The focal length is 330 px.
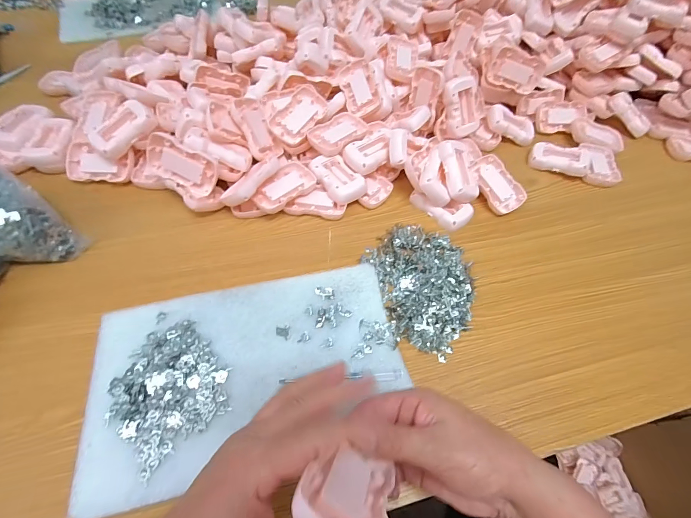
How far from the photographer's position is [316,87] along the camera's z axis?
1.756ft

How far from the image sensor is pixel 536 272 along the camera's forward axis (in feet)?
1.44

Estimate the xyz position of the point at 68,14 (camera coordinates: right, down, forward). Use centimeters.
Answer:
(-60.7, -53.6, 73.1)

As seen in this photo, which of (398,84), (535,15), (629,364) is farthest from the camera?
(535,15)

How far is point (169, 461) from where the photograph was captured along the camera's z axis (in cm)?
29.3

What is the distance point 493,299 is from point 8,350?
540 mm

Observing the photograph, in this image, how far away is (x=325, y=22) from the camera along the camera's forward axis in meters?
0.63

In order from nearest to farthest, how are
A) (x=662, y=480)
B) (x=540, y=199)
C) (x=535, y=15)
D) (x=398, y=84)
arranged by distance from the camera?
(x=540, y=199), (x=398, y=84), (x=535, y=15), (x=662, y=480)

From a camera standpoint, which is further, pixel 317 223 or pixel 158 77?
pixel 158 77

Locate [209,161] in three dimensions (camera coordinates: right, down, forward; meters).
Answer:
(-0.172, -0.123, 0.421)

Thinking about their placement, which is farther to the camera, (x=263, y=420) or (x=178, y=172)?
(x=178, y=172)

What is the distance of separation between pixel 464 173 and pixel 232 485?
1.475ft

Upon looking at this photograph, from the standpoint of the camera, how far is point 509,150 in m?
0.60

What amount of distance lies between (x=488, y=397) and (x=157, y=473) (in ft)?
1.05

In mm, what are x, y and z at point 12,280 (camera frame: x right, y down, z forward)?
(-391, 25, 392)

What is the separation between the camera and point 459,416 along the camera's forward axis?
0.24 m

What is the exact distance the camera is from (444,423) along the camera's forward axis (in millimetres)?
238

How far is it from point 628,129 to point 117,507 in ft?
3.00

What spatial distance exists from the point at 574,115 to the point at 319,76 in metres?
0.47

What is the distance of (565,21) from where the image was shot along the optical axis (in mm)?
636

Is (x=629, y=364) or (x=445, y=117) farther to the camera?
(x=445, y=117)

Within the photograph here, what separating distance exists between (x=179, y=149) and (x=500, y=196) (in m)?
0.44

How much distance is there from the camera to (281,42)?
595 millimetres
